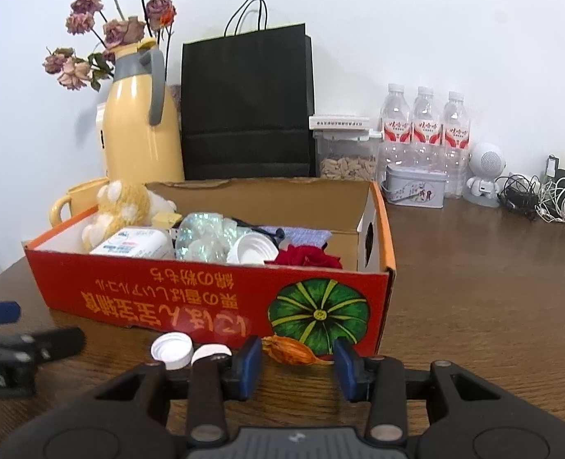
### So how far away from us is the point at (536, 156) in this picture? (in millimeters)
That's 520 millimeters.

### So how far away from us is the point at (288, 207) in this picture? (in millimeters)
That's 391 millimeters.

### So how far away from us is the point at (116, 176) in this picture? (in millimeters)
That's 464 millimeters.

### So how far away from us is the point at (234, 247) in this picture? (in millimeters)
That's 215 millimeters.

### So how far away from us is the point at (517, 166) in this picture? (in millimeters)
That's 545 millimeters.

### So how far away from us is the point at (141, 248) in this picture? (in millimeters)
That's 237 millimeters.

